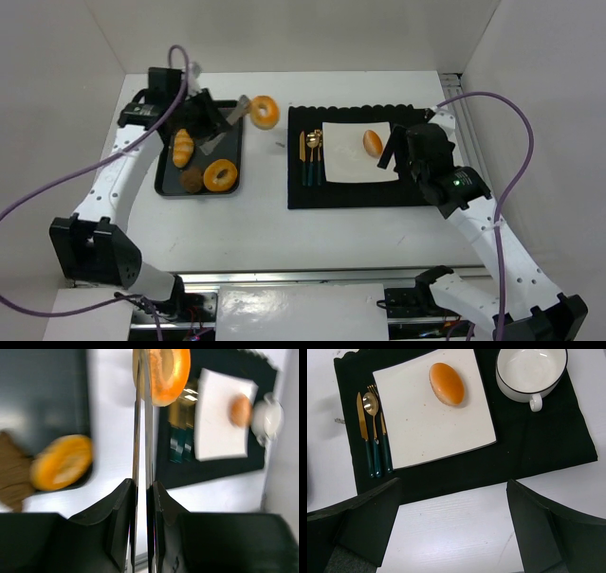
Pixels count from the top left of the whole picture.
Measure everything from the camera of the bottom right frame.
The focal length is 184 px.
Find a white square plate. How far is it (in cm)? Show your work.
Location: (433, 428)
Endpoints: (384, 417), (484, 392)
Apparent size = √((484 - 384)² + (417 - 392)²) = 103 px
Real size ≈ 20.8 cm
Distance = focal length × real size / apparent size = 184 × 20.8 / 103 = 37.2 cm
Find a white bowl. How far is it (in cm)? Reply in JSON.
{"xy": [531, 369], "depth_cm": 31.9}
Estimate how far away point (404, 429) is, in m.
0.371
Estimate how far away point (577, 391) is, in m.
0.317
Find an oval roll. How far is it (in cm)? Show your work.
Location: (447, 383)
Endpoints: (436, 363), (457, 405)
Apparent size = √((457 - 436)² + (405 - 363)²) = 47 px
Real size ≈ 8.2 cm
Distance = focal length × real size / apparent size = 184 × 8.2 / 47 = 32.1 cm
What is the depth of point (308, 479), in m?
0.440
